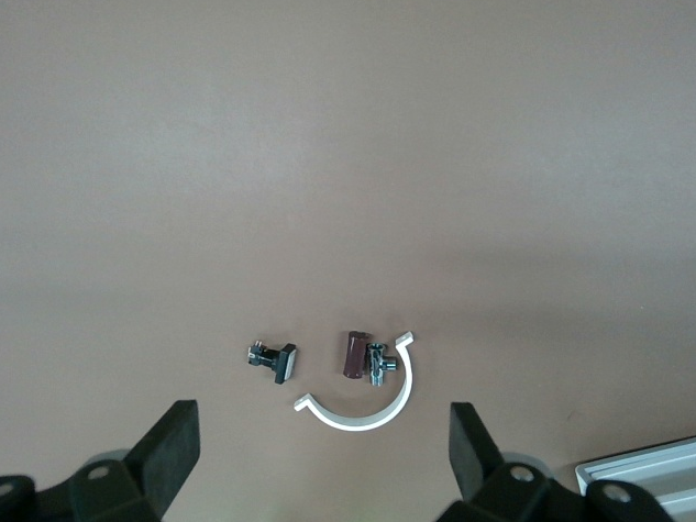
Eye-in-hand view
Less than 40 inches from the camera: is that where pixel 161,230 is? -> Yes
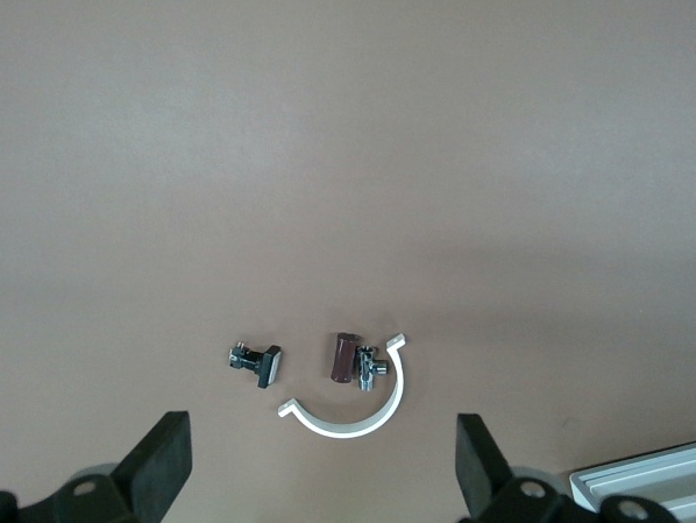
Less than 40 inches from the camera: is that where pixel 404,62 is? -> Yes
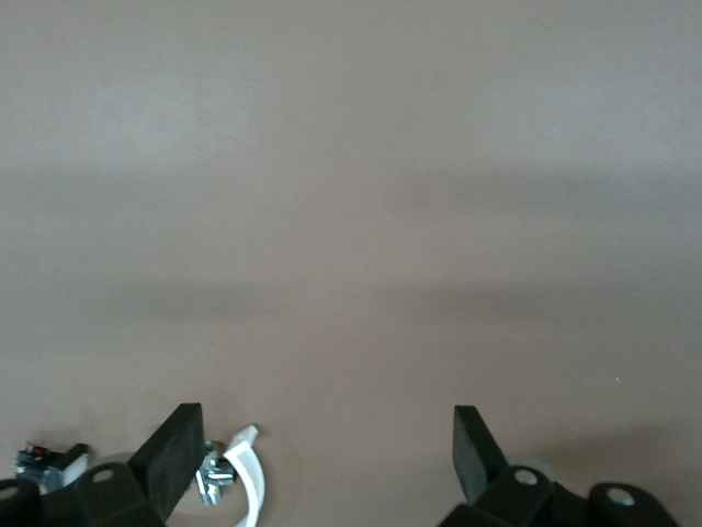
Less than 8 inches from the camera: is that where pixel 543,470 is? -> No
